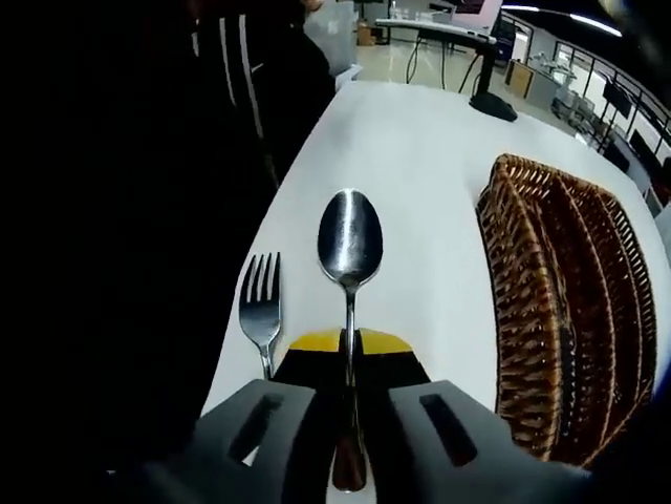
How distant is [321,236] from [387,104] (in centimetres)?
27.0

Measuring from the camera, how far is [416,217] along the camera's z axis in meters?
0.169

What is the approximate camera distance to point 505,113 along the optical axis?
0.292 meters

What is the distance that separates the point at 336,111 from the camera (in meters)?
0.292

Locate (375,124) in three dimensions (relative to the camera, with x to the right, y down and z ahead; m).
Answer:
(0.037, -0.142, 0.262)

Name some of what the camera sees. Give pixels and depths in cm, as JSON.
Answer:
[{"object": "fork", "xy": [260, 307], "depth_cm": 12.5}, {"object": "spoon", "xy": [351, 235], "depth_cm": 14.4}]

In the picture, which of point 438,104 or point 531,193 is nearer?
point 531,193

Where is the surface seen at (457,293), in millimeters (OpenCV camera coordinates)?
(73, 39, 131)

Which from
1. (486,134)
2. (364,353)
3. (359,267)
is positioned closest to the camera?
(364,353)

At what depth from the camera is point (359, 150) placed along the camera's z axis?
225 mm

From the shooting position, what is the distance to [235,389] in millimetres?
99

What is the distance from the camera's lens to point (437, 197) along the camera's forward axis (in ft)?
0.594

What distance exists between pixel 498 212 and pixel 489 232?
20 mm

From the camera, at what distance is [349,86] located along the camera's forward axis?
1.215ft

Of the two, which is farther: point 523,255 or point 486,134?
point 486,134

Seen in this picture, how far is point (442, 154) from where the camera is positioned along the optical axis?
0.720ft

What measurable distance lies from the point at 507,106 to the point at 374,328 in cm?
45.9

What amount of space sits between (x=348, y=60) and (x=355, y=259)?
0.880 m
